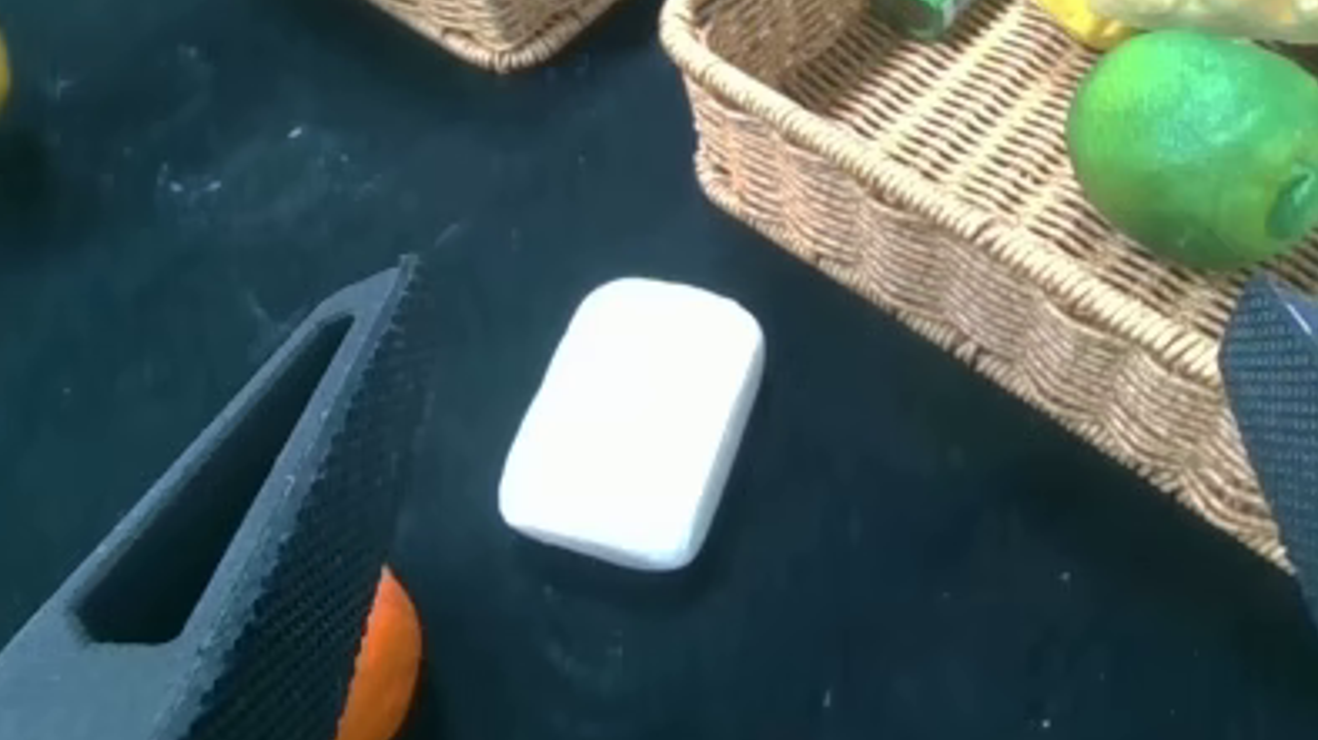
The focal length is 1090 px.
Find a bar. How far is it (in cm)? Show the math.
Position in the image: (640, 416)
Edges: (588, 554), (679, 281)
Apparent size = √((679 - 588)² + (554 - 281)²) = 288 px
Actual size ≈ 8.8 cm
Depth = focal length × actual size / apparent size = 1090 × 8.8 / 288 = 33.3 cm
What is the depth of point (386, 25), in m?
0.456
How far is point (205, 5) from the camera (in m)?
0.480
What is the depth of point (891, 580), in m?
0.303
